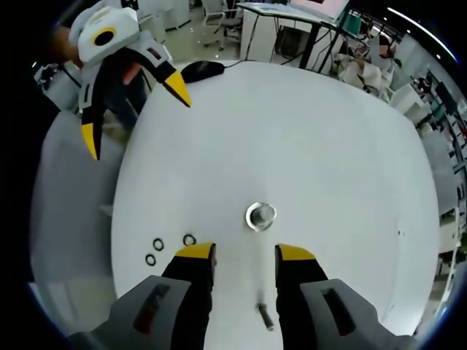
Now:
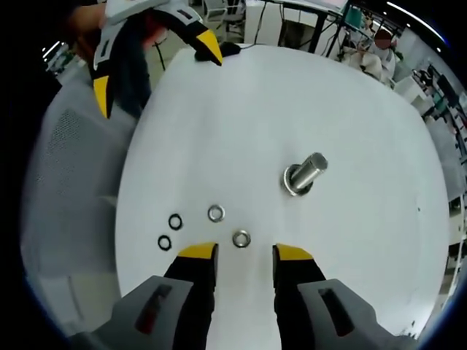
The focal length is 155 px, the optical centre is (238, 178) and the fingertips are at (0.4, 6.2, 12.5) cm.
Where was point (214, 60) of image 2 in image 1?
[183, 102]
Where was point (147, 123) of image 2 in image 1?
[134, 149]
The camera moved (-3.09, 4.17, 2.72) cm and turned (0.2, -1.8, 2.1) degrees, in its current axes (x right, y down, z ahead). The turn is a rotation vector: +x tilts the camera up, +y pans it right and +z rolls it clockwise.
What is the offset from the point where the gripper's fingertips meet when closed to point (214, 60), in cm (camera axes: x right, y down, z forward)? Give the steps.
Match in image 1: (183, 102)
Lens distortion: too large to triangulate
Estimated depth ~ 14.1 cm
Right of the camera ~ -2.9 cm
Down from the camera ~ -13.7 cm
From the fingertips = (right, down, depth) - fingertips = (-2.9, -13.7, 14.1) - (0.4, 6.2, 12.5) = (-3.3, -19.9, 1.6) cm
If I closed now, would that point be between the fingertips? no
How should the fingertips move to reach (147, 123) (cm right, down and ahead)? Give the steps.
Match in image 1: (134, 149)
Lens distortion: too large to triangulate
Estimated depth ~ 20.8 cm
Right of the camera ~ -14.8 cm
Down from the camera ~ -8.9 cm
From the fingertips = (right, down, depth) - fingertips = (-14.8, -8.9, 20.8) - (0.4, 6.2, 12.5) = (-15.2, -15.1, 8.3) cm
If I closed now, would that point be between the fingertips? no
